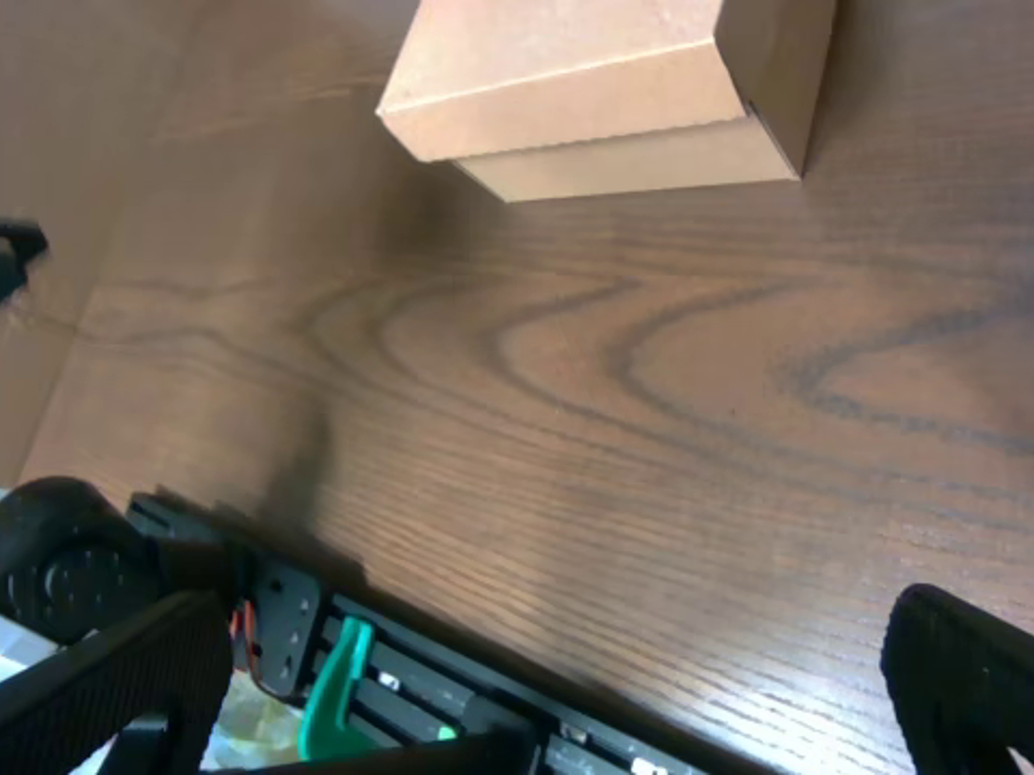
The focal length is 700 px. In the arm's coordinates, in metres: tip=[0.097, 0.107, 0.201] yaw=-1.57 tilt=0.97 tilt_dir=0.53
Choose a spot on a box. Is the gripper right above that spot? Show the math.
Box: at (582, 97)
Spot straight below the gripper: (893, 647)
Gap right in the image ≈ -0.072 m
Gap up in the image ≈ 0.222 m
Image right, in the arm's axes = (cos(yaw), sin(yaw)) = (cos(-1.57), sin(-1.57)) = (0.001, -1.000)
Image up, in the arm's axes = (-sin(yaw), cos(yaw)) = (1.000, 0.001)
Move = gap right × image right + gap up × image up = -0.072 × (0.001, -1.000) + 0.222 × (1.000, 0.001) = (0.222, 0.072) m
Target = tip + move = (0.097, 0.107) + (0.222, 0.072) = (0.319, 0.179) m
Length of the move = √(0.222² + 0.072²) = 0.233 m
Lined up (within 0.02 m)? 0.233 ≥ 0.02, so no
